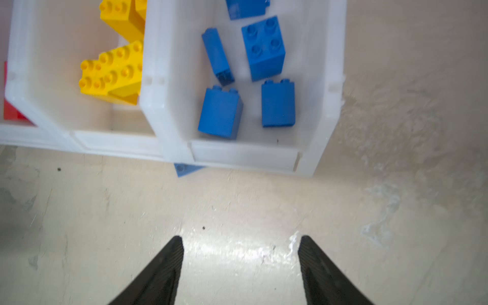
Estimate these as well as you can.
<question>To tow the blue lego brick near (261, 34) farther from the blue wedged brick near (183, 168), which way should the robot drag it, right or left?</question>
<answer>Right</answer>
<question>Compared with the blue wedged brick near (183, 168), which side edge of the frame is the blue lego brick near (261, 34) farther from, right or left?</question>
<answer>Left</answer>
